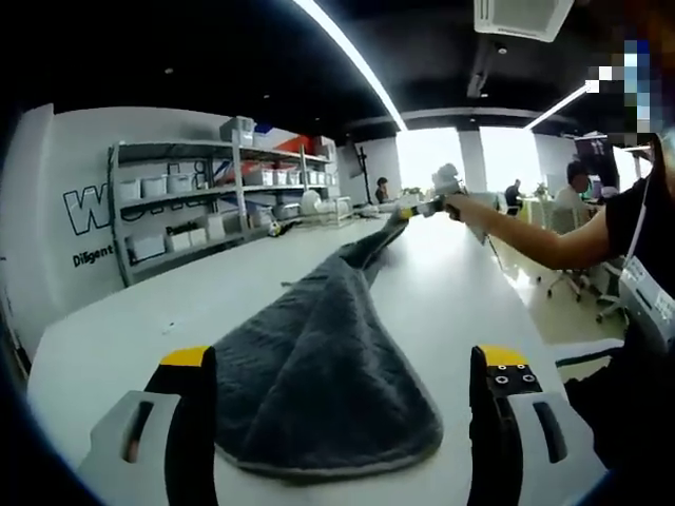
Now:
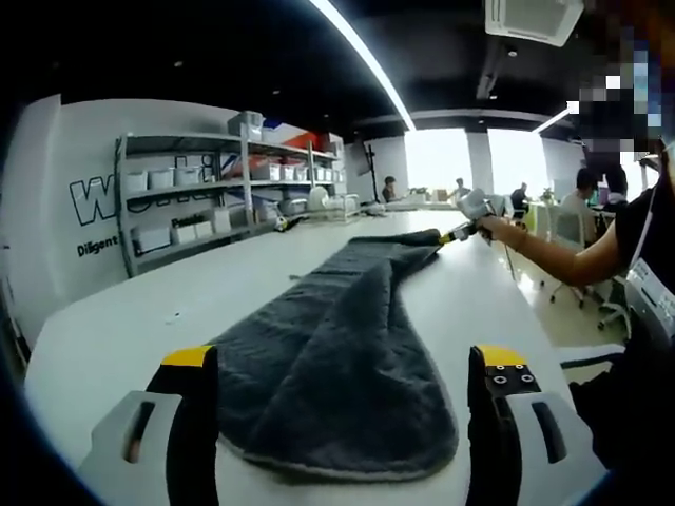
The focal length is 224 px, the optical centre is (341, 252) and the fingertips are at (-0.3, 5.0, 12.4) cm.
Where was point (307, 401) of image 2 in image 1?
[293, 406]
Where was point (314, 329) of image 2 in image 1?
[299, 335]
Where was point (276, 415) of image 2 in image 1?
[265, 423]
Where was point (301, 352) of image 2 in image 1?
[287, 359]
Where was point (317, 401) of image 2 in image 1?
[304, 407]
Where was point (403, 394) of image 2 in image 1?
[380, 391]
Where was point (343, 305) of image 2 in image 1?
[324, 308]
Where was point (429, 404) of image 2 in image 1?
[405, 396]
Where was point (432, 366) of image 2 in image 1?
[405, 362]
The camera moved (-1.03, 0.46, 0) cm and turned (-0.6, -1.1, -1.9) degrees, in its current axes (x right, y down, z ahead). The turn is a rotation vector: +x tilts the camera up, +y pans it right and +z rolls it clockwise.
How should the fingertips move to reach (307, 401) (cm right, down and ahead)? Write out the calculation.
Same point in image 1: (293, 406)
Lens distortion: too large to triangulate
Estimated depth ≈ 15.8 cm
Right of the camera ≈ -2.9 cm
Down from the camera ≈ 12.7 cm
Offset = (right, down, depth) - fingertips = (-2.9, 12.7, 15.8) - (-0.3, 5.0, 12.4) = (-2.6, 7.7, 3.4) cm
Would closing now pinch that exact spot? no
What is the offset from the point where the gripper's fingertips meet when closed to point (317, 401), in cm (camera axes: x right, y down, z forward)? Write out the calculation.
Same point in image 1: (304, 407)
Lens distortion: too large to triangulate
Estimated depth ≈ 15.9 cm
Right of the camera ≈ -2.0 cm
Down from the camera ≈ 12.7 cm
Offset = (right, down, depth) - fingertips = (-2.0, 12.7, 15.9) - (-0.3, 5.0, 12.4) = (-1.7, 7.7, 3.5) cm
Would closing now pinch that exact spot? no
